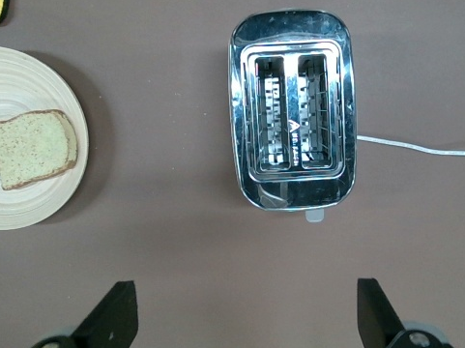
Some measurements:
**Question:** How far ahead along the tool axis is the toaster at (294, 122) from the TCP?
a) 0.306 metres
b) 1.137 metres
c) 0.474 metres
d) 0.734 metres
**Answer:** a) 0.306 metres

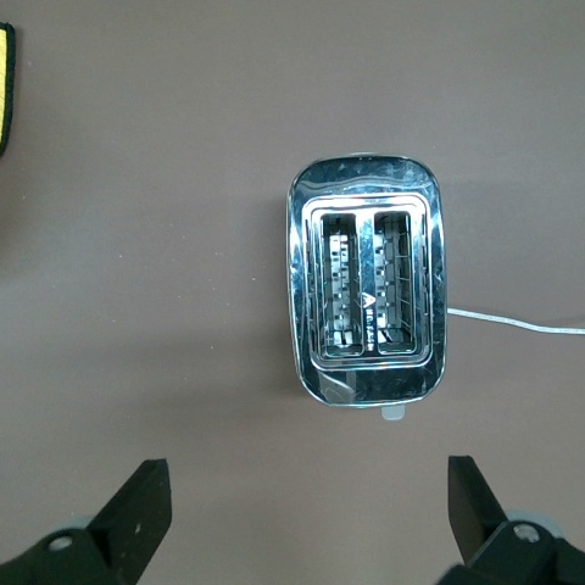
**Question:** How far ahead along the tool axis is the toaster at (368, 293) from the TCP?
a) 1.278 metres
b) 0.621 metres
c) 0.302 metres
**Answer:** c) 0.302 metres

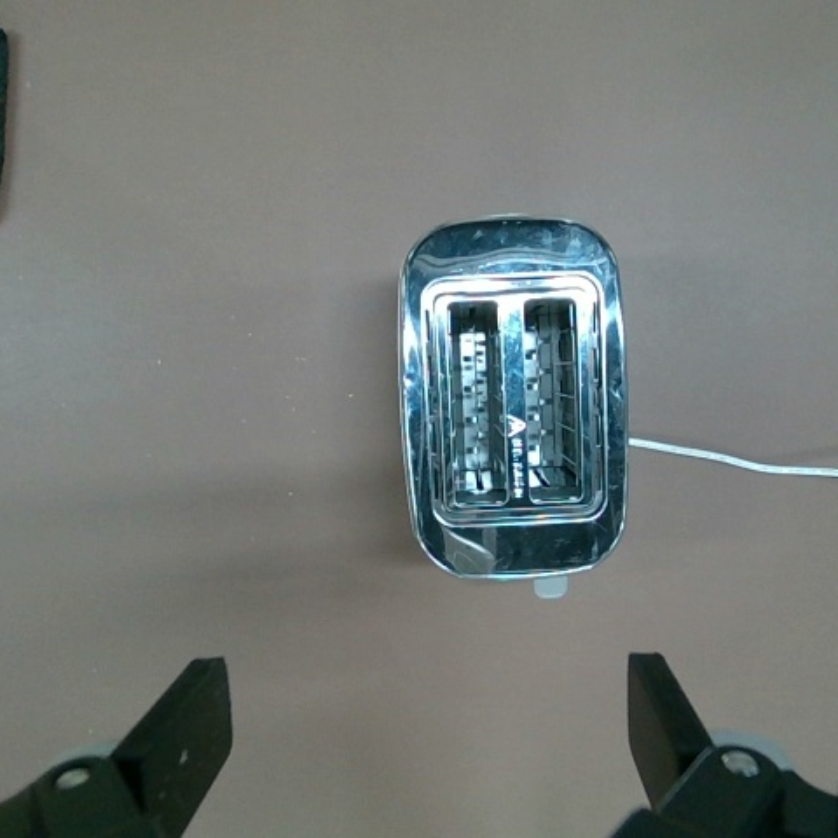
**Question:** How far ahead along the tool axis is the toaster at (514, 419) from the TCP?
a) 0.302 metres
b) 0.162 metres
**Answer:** a) 0.302 metres

